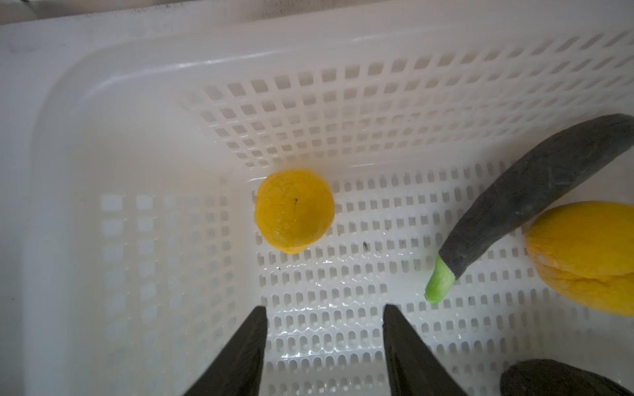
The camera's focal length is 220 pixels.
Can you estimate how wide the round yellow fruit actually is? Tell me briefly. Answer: Probably around 5.2 cm.
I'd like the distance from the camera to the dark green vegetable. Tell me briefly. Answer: That's 14.3 cm.
